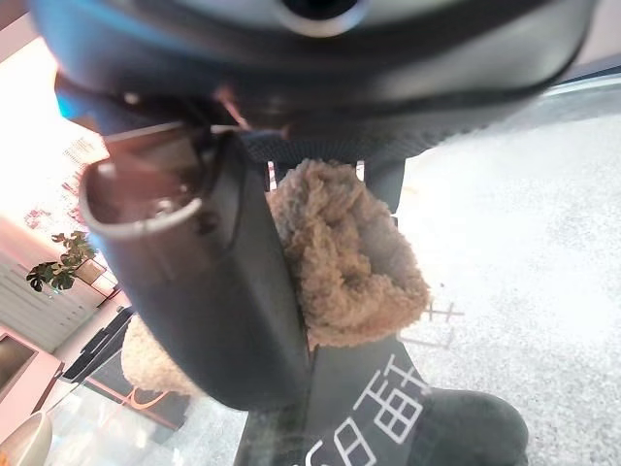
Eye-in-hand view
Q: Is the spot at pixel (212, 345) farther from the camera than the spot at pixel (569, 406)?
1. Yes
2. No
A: 2
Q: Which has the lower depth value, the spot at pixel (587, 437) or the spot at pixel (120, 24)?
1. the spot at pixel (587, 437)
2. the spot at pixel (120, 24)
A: 2
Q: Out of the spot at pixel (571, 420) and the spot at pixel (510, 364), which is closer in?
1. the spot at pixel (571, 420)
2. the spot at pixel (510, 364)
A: 1
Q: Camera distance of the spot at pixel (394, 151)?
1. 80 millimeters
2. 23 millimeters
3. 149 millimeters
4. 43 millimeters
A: 1
